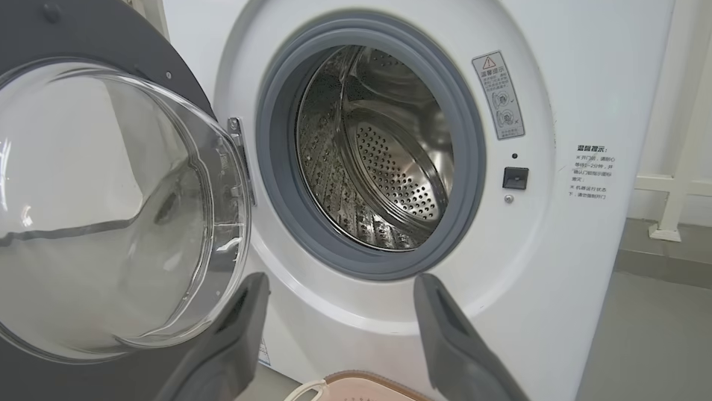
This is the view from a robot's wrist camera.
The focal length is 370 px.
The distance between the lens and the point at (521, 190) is 390 millimetres.
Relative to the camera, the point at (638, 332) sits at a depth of 825 millimetres.
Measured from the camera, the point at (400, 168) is 866 millimetres away.
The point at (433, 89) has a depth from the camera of 406 millimetres.
